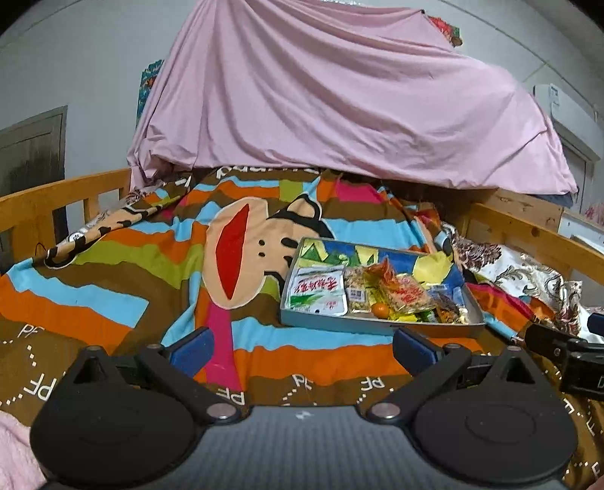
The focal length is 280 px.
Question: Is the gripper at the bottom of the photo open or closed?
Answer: It is open.

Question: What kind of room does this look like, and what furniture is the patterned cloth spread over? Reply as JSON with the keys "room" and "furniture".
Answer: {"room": "bedroom", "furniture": "bed"}

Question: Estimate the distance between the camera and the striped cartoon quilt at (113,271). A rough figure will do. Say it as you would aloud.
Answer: Fourteen inches

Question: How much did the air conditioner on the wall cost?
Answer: The photo doesn't show what the air conditioner cost, so I can't tell.

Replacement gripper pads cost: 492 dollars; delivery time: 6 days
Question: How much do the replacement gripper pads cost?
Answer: 492 dollars

